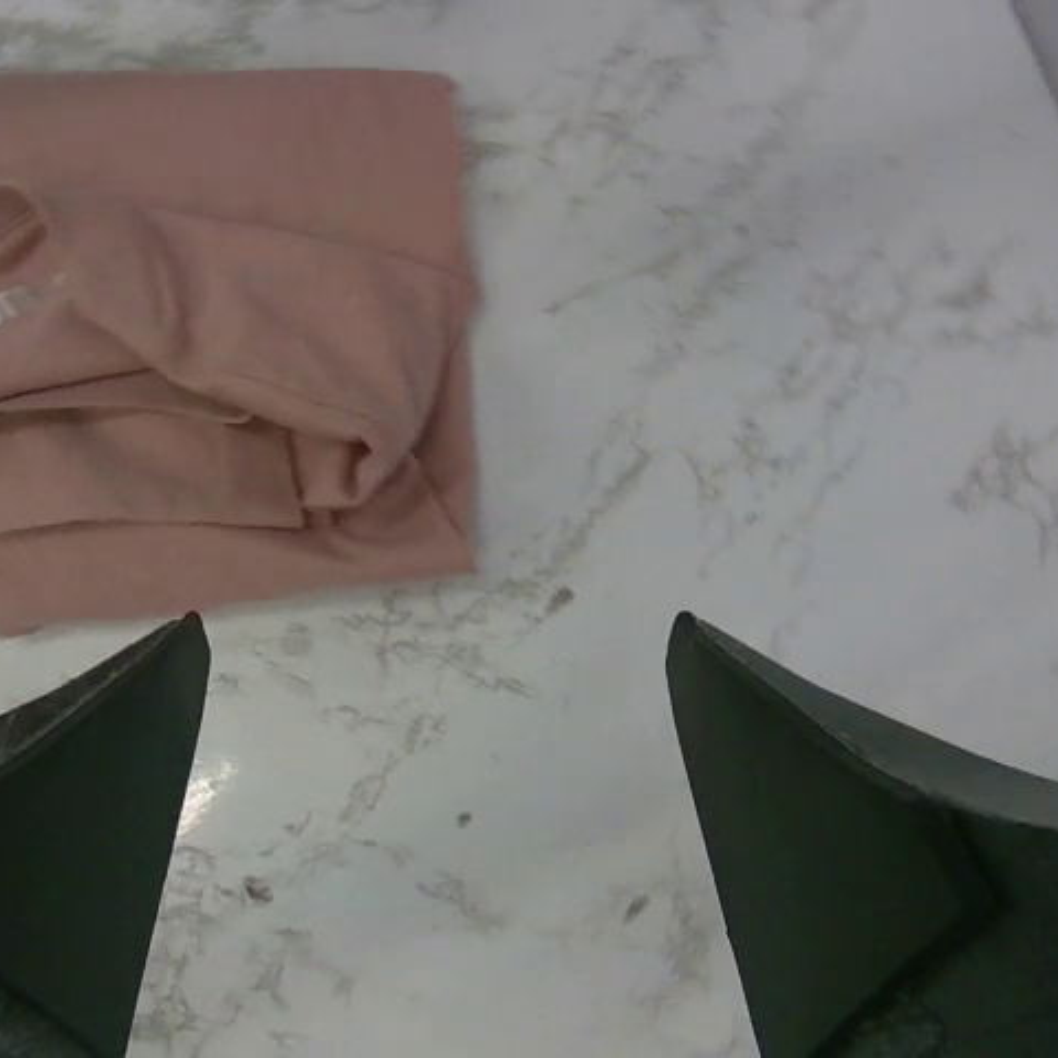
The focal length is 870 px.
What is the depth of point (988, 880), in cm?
6.4
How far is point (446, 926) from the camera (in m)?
0.337
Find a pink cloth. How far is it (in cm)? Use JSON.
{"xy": [104, 342], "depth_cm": 29.9}
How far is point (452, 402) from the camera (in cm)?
34.9
